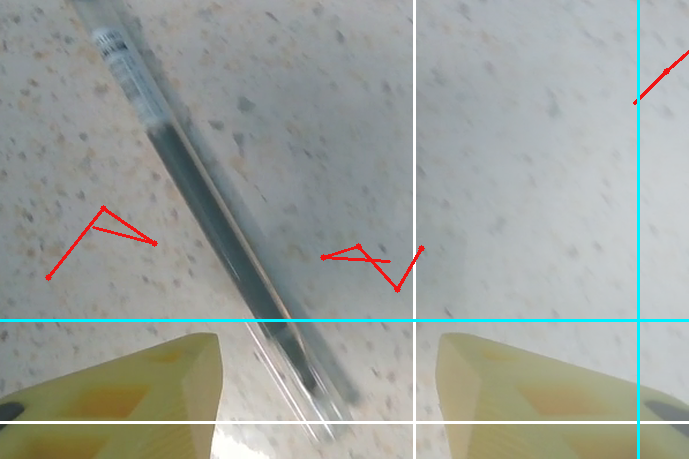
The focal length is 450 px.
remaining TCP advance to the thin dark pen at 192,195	3.3cm.
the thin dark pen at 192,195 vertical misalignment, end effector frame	2.0cm up.
